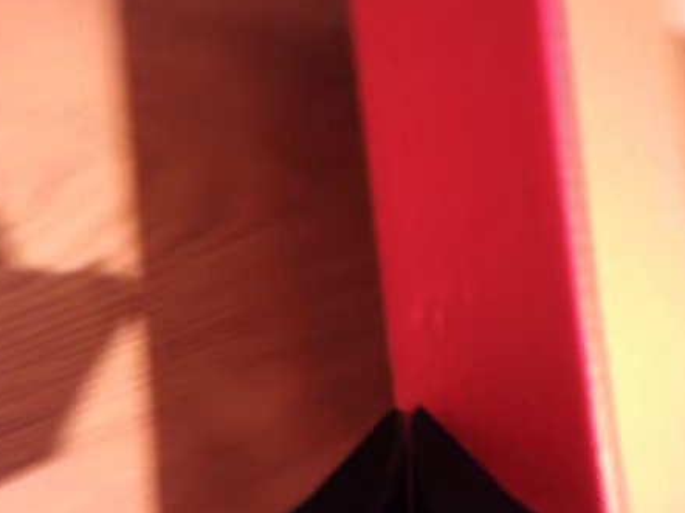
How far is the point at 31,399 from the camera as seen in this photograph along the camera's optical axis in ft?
0.676

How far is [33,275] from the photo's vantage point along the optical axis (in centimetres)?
21.1

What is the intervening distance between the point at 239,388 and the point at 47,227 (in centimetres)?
8.6

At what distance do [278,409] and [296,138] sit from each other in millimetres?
112

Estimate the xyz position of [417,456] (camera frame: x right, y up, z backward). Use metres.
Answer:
(0.012, -0.032, -0.110)

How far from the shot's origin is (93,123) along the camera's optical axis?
0.232m

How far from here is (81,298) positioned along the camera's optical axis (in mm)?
220

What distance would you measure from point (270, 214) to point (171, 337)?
0.066 metres

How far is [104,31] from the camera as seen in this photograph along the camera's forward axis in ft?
0.784

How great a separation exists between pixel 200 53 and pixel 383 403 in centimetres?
16.4

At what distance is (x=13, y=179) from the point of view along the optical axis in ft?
0.694

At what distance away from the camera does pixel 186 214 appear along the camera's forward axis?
0.252 m

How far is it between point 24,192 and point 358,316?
145 millimetres

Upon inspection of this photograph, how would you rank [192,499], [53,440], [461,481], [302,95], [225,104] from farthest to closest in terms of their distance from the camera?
[302,95]
[225,104]
[192,499]
[53,440]
[461,481]

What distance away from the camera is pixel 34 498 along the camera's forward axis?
203 millimetres

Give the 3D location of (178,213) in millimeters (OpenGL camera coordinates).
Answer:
(-57, 15, -249)

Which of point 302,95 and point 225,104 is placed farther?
point 302,95

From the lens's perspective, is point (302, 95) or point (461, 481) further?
point (302, 95)

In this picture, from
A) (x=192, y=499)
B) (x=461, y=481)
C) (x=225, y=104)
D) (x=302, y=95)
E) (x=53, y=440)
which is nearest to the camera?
(x=461, y=481)

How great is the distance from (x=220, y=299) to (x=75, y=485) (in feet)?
0.254

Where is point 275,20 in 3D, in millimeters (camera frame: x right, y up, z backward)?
(-27, 97, -296)

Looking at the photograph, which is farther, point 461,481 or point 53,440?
point 53,440

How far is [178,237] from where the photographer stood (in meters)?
0.248
